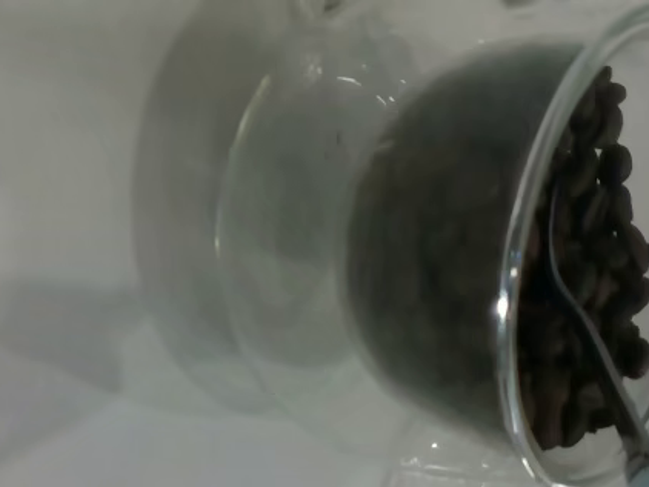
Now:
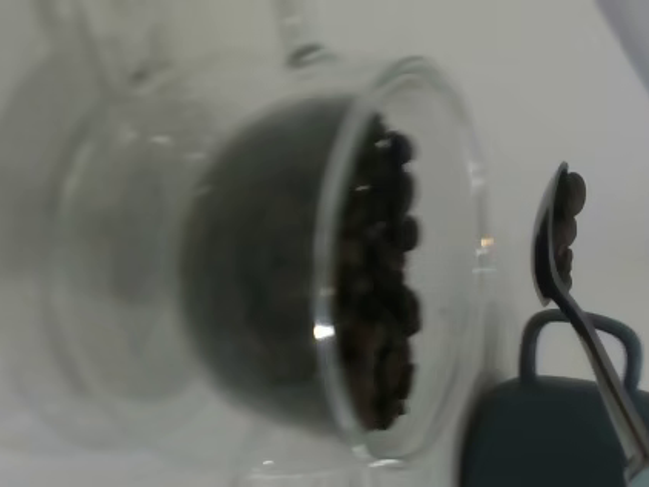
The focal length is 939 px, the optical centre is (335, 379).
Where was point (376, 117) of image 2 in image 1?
[604, 72]
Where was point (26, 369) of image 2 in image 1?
[176, 327]
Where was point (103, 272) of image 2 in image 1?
[269, 227]
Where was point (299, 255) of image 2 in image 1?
[486, 235]
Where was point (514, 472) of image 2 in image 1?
out of view
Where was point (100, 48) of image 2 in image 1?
out of view
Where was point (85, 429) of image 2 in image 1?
[233, 396]
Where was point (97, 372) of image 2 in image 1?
[252, 335]
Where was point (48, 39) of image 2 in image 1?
out of view
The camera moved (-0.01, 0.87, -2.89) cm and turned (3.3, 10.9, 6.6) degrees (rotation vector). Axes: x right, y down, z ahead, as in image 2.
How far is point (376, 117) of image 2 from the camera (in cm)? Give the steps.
Match in image 1: (604, 72)
Lens distortion: small
Without the rotation = (604, 72) rotated by (-3.3, -10.9, -6.6) degrees = (384, 122)
Parallax in x = 384 - 376 = 8 px, too small to triangulate
Depth by eye ≈ 19.7 cm
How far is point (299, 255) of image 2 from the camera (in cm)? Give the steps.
Match in image 1: (486, 235)
Lens distortion: small
Without the rotation = (486, 235) rotated by (-3.3, -10.9, -6.6) degrees = (292, 285)
Parallax in y = 285 - 255 = 30 px
Pixels from centre = 285 - 379 = -94 px
Depth = (focal length * move down - pixels from centre * move ahead) / parallax = (939 * 0.87 - (-94) * (-2.89)) / 30 = (816.93 - 271.66) / 30 = 545.27 / 30 = 18.2 cm
